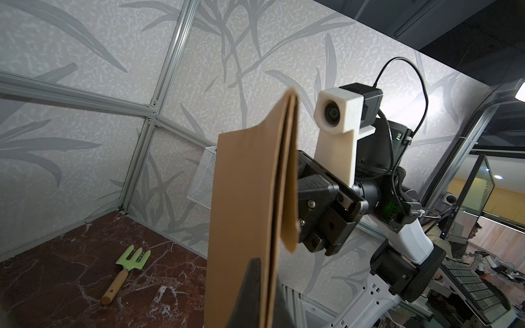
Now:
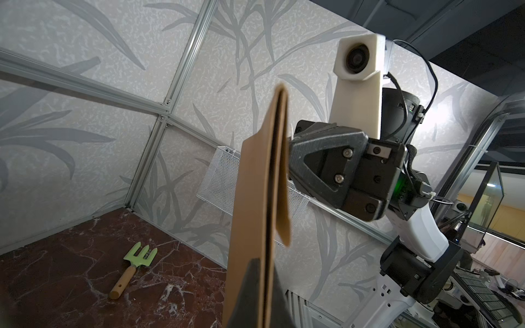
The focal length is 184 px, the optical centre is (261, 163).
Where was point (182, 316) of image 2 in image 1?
[175, 317]
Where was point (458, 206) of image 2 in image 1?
[448, 198]
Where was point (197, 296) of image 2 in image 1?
[191, 295]
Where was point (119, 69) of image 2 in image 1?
[99, 73]
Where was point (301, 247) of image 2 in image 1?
hidden
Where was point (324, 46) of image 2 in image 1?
[311, 40]
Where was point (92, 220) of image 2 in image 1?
[84, 225]
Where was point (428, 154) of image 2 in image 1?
[418, 147]
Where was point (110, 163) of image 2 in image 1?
[99, 168]
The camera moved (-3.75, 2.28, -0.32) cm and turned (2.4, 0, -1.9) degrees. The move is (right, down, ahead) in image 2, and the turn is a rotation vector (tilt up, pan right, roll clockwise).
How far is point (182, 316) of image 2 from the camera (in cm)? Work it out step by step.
Match in image 1: (175, 317)
Lens distortion: small, but non-square pixels can throw off triangulation
Depth ≈ 46.1 cm
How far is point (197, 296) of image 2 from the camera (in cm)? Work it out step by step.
Match in image 1: (191, 295)
Lens distortion: small, but non-square pixels can throw off triangulation
Depth ≈ 53.1 cm
